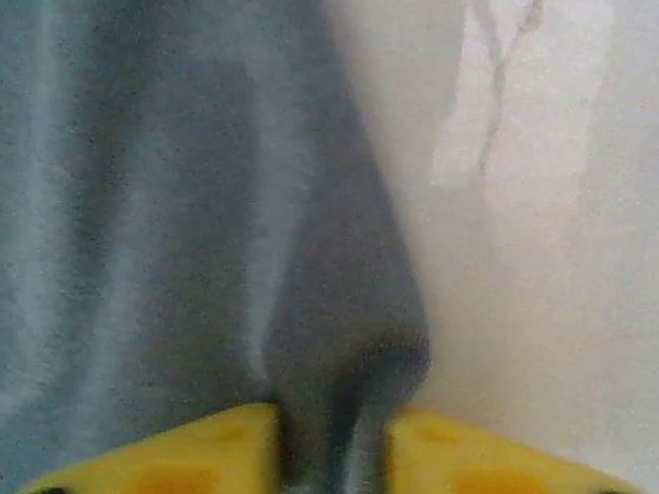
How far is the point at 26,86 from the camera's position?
2.92 inches

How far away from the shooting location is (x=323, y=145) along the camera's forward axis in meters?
0.074

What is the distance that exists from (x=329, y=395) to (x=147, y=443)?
0.026 metres

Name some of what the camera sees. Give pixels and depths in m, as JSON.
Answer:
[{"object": "t-shirt", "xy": [348, 342], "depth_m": 0.081}, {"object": "bare table", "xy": [613, 313], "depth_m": 0.085}]

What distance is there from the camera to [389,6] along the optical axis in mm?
71

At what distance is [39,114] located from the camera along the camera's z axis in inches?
2.94

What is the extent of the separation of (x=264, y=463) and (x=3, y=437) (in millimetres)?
45

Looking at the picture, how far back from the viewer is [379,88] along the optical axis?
0.075 metres

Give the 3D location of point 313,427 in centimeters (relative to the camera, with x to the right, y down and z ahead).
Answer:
(-0.2, 2.6, 8.4)

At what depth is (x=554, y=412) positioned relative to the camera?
3.60 inches

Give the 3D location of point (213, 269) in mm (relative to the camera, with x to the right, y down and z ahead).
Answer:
(-17, 3, 80)

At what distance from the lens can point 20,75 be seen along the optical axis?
0.074 metres

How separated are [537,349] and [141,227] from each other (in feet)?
0.204

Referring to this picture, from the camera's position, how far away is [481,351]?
0.088 meters
